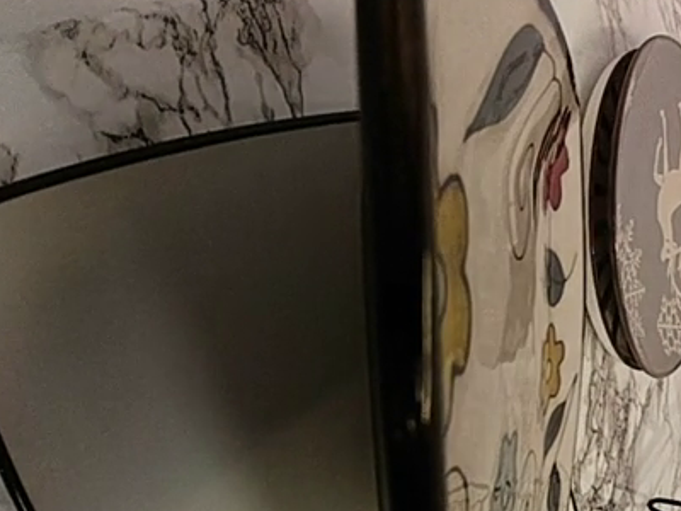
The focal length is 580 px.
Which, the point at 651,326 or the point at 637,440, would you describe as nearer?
the point at 651,326

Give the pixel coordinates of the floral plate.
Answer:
(492,321)

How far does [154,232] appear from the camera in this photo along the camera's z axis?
0.14 metres

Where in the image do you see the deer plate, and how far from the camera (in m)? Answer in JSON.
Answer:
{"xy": [661, 200], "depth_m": 0.328}

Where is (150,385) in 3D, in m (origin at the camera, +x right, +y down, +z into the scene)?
(-0.049, 0.032, 0.138)

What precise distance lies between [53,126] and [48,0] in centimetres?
3.4

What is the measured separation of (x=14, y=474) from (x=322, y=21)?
158 millimetres

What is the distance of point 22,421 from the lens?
0.12 meters

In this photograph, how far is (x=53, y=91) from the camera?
0.13m

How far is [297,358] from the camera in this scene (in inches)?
6.42

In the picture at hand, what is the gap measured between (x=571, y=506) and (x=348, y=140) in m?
0.26

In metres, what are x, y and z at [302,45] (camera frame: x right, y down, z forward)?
(-0.013, -0.066, 0.173)

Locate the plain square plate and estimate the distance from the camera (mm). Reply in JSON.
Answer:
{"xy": [205, 406], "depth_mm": 147}

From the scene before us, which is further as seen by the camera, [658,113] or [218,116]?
[658,113]

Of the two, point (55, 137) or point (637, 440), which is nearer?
point (55, 137)

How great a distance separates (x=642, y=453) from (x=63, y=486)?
1.336ft

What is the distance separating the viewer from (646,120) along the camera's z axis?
299 mm

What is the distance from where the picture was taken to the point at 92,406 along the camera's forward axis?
0.424ft

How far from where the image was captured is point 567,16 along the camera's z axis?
274 mm

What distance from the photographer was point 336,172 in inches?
6.78
